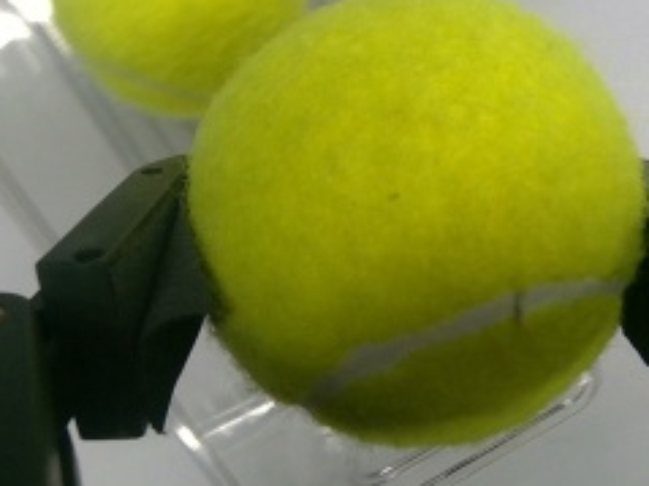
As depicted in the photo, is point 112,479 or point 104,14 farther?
point 112,479

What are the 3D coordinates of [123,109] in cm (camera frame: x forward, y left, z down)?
(20.8, 6.8, -4.6)

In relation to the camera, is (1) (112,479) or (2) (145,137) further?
(1) (112,479)

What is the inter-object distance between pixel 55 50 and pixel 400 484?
206 millimetres

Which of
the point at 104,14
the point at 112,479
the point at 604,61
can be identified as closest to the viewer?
the point at 104,14

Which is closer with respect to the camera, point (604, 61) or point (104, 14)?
point (104, 14)

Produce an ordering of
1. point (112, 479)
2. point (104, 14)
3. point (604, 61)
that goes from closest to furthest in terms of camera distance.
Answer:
1. point (104, 14)
2. point (604, 61)
3. point (112, 479)

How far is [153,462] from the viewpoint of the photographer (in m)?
0.238

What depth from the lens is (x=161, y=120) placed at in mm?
209

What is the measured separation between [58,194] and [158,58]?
0.093 metres

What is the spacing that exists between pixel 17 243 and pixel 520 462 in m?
0.210

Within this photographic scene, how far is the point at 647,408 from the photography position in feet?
0.757

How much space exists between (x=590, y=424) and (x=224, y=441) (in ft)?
0.484

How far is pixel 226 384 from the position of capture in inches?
9.06

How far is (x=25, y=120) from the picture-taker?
8.24 inches

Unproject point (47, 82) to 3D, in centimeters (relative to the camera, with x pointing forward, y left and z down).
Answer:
(20.6, 9.3, -5.4)

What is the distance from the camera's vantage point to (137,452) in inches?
9.31

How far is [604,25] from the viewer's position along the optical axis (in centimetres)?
19.7

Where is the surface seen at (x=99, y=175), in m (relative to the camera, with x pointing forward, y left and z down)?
(0.213, 0.078, -0.024)

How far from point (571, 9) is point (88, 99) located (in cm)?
17.0

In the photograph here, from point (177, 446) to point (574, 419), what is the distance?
0.158 meters

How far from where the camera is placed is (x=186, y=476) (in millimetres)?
239

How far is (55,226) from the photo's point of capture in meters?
0.217
